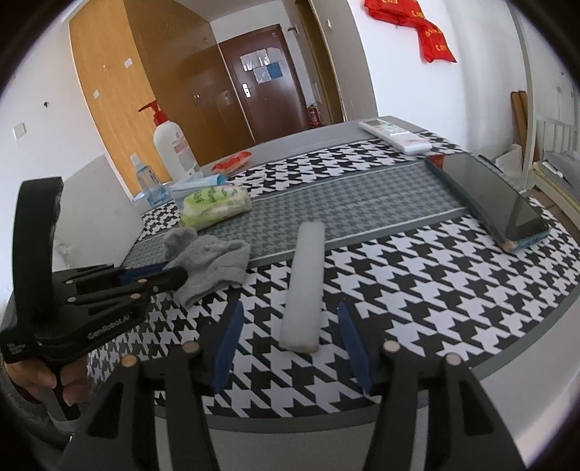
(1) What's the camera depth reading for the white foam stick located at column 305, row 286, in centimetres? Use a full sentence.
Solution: The depth at the white foam stick located at column 305, row 286 is 14.2 centimeters.
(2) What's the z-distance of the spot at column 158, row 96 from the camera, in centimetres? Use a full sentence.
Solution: From the viewpoint of this photo, the spot at column 158, row 96 is 100.7 centimeters away.
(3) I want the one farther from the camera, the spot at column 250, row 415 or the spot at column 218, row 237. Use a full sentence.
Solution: Of the spot at column 250, row 415 and the spot at column 218, row 237, the one with the larger depth is the spot at column 218, row 237.
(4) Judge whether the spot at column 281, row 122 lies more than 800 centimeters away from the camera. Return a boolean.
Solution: false
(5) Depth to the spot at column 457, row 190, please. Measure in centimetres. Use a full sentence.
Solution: The spot at column 457, row 190 lies at roughly 16.5 centimeters from the camera.
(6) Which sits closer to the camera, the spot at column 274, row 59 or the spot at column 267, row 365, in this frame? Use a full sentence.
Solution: Of the spot at column 274, row 59 and the spot at column 267, row 365, nearest the camera position is the spot at column 267, row 365.
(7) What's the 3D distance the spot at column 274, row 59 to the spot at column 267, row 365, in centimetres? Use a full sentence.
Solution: The spot at column 274, row 59 and the spot at column 267, row 365 are 392.5 centimeters apart.
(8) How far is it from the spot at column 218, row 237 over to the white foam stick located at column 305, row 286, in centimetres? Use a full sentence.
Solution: The direct distance between the spot at column 218, row 237 and the white foam stick located at column 305, row 286 works out to 13.1 centimeters.
